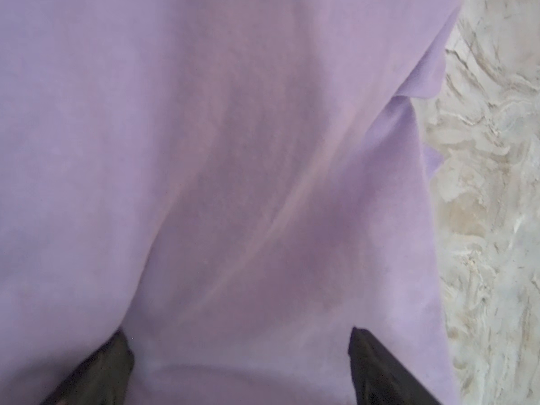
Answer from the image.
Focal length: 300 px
Input: How far should I advance the hand so its fingertips are level with the cloth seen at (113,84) in inches?
Output: 0.6
Input: Looking at the image, is the cloth situated on the gripper's left or right?
Output: left
